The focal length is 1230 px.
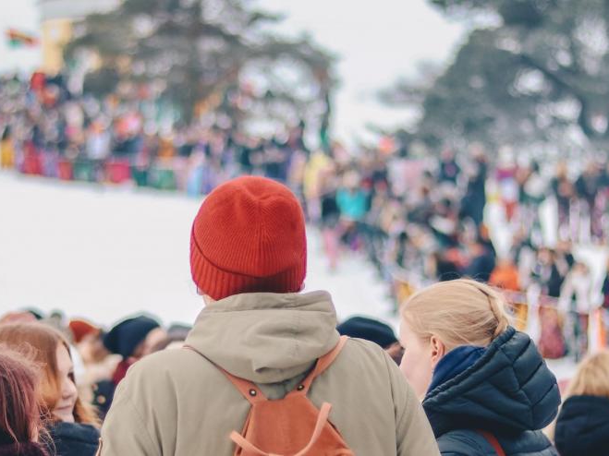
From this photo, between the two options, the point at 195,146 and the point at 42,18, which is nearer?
the point at 195,146

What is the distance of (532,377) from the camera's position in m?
2.85

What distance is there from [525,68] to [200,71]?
10460 millimetres

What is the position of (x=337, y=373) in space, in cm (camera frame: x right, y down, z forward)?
(6, 26, 220)

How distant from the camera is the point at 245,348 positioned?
209cm

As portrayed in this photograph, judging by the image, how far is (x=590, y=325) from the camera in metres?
13.2

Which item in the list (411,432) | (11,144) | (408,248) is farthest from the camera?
(11,144)

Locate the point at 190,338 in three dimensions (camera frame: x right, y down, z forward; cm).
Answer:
(-20, 19, 215)

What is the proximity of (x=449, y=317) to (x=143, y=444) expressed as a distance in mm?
1134

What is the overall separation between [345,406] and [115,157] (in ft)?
89.9

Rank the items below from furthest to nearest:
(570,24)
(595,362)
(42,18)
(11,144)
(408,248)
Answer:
(42,18)
(11,144)
(570,24)
(408,248)
(595,362)

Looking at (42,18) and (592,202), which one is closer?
(592,202)

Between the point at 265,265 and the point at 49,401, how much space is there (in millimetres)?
1420

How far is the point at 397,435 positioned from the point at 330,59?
110 ft

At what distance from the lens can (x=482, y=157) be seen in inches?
822

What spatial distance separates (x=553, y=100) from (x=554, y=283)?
14346mm

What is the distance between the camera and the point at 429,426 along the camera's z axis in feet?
7.56

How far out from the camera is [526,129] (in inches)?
1140

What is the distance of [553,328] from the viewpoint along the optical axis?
525 inches

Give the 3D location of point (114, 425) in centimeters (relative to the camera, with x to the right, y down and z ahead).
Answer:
(-32, 34, 208)

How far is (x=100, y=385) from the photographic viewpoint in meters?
5.08

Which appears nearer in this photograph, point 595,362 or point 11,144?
point 595,362

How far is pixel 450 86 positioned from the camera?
2901 cm
